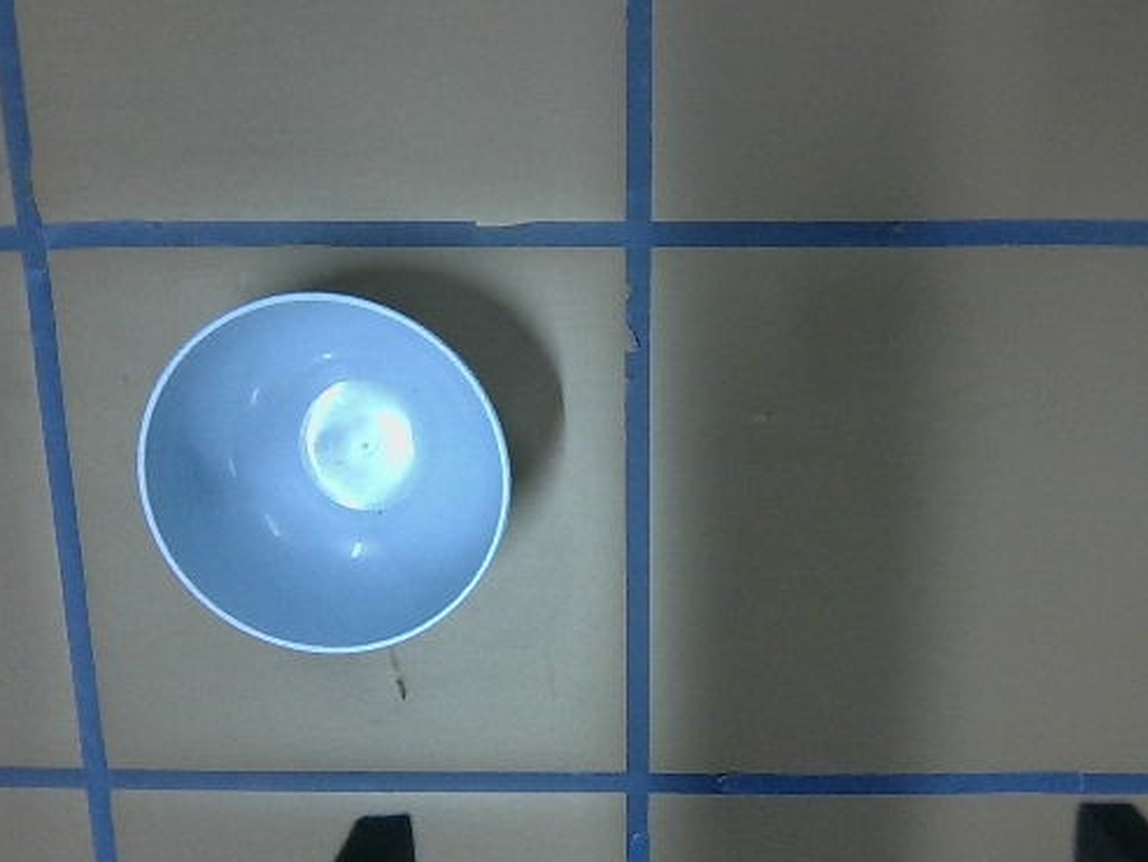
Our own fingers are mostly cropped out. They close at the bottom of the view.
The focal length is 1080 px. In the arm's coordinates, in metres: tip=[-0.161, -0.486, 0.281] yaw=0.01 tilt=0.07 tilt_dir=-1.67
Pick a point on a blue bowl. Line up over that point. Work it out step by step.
Blue bowl: pixel (329, 485)
Going straight down, the gripper lands at: (693, 457)
Offset right in the image: about -0.151 m
Offset up in the image: about -0.008 m
Image right, in the arm's axes = (cos(yaw), sin(yaw)) = (cos(0.01), sin(0.01)) = (1.000, 0.010)
Image up, in the arm's axes = (-sin(yaw), cos(yaw)) = (-0.010, 1.000)
Move = offset right * image right + offset up * image up = -0.151 * (1.000, 0.010) + (-0.008) * (-0.010, 1.000) = (-0.151, -0.010) m
New position = tip + move = (-0.161, -0.486) + (-0.151, -0.010) = (-0.312, -0.496) m
Distance to move = sqrt((-0.151)^2 + (-0.010)^2) = 0.151 m
Lined up to begin with (within 0.02 m)? 0.151 >= 0.02, so no
